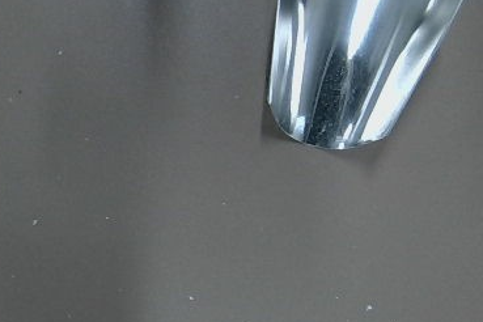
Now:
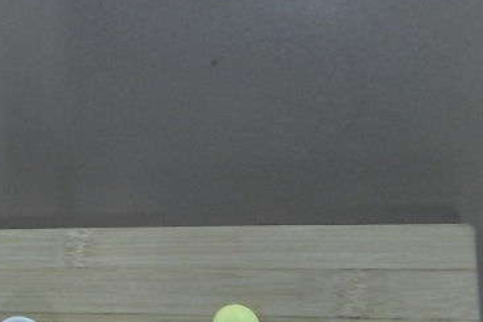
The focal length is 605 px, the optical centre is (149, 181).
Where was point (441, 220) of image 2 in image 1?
out of view
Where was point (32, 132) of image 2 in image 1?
out of view
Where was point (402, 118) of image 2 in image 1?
out of view
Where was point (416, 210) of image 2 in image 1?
out of view
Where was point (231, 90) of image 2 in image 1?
out of view
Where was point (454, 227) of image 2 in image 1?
out of view
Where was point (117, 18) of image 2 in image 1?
out of view
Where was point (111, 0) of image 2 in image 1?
out of view
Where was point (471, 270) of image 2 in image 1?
out of view
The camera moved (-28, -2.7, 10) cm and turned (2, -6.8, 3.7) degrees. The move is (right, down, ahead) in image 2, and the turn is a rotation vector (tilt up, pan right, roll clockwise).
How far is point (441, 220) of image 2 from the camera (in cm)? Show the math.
Same point in image 1: out of view, so can't triangulate
Estimated depth ≈ 29.0 cm
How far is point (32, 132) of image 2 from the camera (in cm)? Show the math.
Same point in image 1: out of view, so can't triangulate
Estimated depth ≈ 32.9 cm
